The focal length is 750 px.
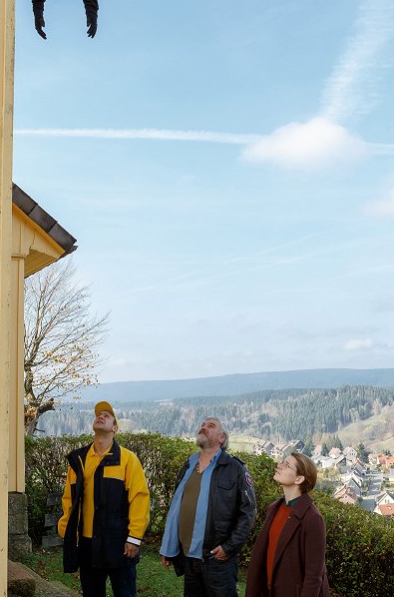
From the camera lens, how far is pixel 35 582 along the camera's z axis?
6.12 metres

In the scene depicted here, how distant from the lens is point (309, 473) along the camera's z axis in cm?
450

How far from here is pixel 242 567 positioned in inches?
384

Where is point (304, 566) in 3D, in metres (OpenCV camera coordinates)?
(0.59, 1.47, 4.35)

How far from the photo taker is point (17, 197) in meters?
7.02

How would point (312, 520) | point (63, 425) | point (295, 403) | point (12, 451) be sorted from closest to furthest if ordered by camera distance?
point (312, 520)
point (12, 451)
point (63, 425)
point (295, 403)

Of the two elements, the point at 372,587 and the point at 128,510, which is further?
the point at 372,587

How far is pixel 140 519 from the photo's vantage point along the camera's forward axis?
5523 mm

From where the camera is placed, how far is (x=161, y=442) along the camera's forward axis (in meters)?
11.4

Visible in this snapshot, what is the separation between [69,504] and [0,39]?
131 inches

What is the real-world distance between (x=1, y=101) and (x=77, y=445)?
306 inches

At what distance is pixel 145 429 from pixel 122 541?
274 inches

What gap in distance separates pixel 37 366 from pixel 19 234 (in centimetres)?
1354

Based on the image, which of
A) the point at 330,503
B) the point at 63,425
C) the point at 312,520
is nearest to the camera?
the point at 312,520

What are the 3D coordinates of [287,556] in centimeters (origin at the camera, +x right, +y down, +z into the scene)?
(51, 144, 442)

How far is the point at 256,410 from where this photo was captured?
27.9 metres

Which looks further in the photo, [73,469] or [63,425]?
[63,425]

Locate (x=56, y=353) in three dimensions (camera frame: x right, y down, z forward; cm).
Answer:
(-387, 150, 2076)

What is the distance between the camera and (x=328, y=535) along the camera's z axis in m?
8.85

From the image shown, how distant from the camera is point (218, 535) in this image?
17.5ft

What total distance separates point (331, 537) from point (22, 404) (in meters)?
3.81

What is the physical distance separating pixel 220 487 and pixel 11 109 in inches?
115

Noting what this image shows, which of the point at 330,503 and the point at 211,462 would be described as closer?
the point at 211,462
